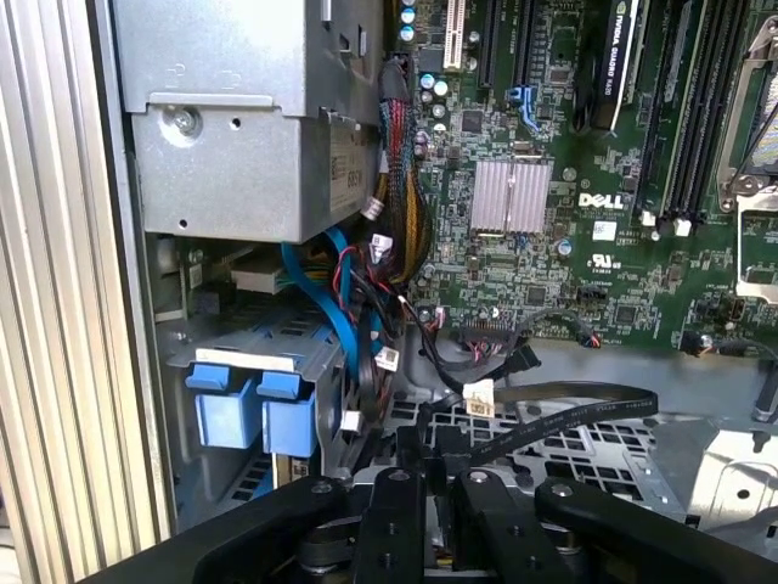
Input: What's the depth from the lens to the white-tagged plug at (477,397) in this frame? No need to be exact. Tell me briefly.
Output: The depth is 9 inches.
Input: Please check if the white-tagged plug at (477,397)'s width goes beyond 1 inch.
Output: No
